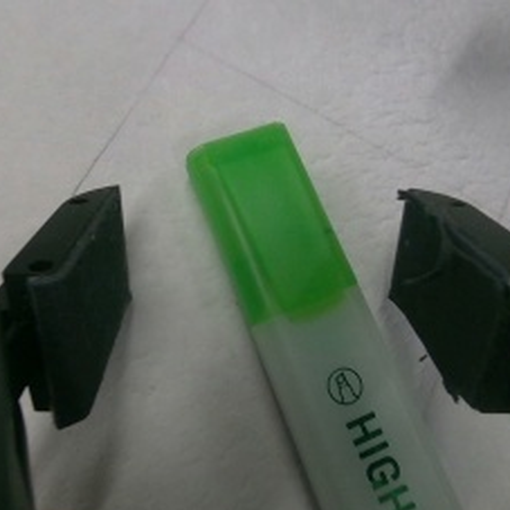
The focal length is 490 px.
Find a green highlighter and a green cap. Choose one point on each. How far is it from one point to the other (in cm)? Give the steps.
Green highlighter: at (383, 490), depth ≈ 8.9 cm
Green cap: at (279, 248), depth ≈ 9.7 cm
Difference in the image plane ≈ 4.9 cm
Depth difference = 9.7 - 8.9 = 0.8 cm
Total distance = √(difference in the image plane² + depth difference²) = √(4.9² + 0.8²) = 5.0 cm
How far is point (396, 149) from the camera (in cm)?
12.3
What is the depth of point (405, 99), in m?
0.127
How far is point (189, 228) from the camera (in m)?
0.112
